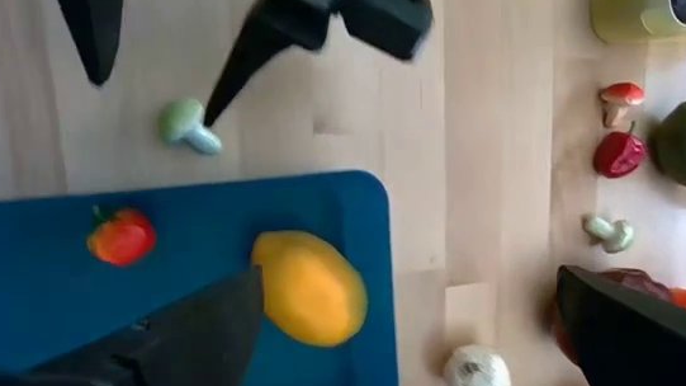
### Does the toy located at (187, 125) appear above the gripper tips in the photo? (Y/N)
Y.

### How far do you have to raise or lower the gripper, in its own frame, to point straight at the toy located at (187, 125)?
Up 2.3 centimetres.

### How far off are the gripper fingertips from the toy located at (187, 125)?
17.9 centimetres.

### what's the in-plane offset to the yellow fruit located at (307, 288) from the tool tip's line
Left 4.7 centimetres, down 6.1 centimetres.

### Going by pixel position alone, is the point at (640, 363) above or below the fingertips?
Below.

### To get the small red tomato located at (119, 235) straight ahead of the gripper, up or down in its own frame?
Down.

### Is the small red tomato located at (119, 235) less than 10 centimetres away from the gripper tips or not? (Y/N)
N.

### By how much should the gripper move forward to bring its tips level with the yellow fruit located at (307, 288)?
10.2 centimetres.

